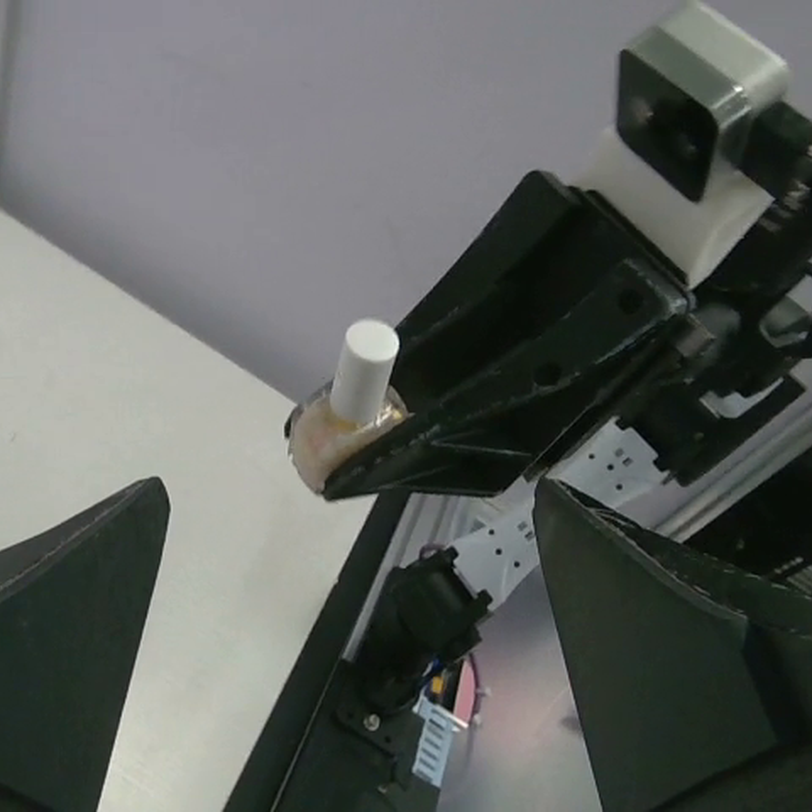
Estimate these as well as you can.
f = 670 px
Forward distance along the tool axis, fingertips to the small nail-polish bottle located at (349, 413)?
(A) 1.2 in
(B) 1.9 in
B
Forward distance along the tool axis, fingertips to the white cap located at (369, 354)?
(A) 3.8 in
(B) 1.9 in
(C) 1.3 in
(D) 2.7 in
B
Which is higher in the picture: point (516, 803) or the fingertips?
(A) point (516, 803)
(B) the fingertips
B
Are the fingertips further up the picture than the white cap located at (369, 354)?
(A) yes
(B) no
B
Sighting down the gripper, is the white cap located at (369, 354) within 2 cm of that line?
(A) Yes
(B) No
A
